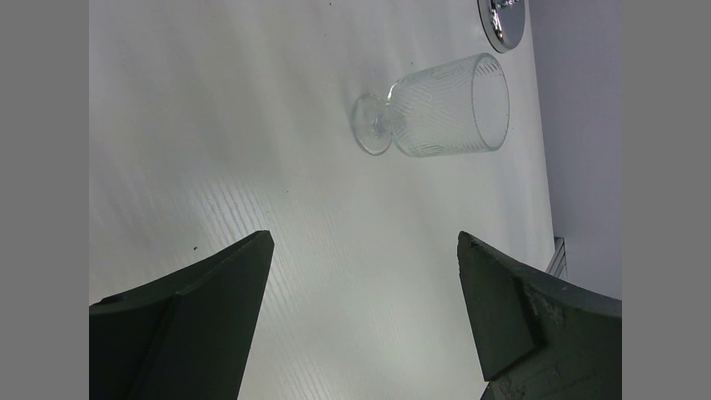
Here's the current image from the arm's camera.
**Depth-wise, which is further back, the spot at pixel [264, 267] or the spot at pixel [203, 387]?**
The spot at pixel [264, 267]

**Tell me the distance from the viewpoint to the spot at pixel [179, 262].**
18.5 centimetres

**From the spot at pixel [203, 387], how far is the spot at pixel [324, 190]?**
18.3 centimetres

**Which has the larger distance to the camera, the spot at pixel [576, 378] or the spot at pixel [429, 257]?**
The spot at pixel [429, 257]

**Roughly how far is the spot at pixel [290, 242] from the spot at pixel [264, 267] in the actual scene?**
9.9 centimetres

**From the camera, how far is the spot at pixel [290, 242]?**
23.9 centimetres

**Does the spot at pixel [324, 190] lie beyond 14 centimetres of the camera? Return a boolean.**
True

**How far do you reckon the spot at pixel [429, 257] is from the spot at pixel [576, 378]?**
31.3 centimetres

